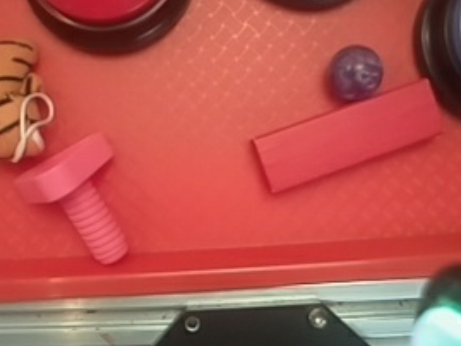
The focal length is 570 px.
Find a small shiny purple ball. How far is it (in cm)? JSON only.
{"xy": [357, 72], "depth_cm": 26.2}
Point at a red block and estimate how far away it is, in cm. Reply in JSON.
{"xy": [350, 136], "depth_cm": 27.3}
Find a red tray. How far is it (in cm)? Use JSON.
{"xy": [204, 250], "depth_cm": 28.3}
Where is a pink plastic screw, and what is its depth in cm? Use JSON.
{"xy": [84, 189], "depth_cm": 26.4}
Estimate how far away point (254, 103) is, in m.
0.286
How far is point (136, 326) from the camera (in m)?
0.278
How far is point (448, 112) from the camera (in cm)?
28.8
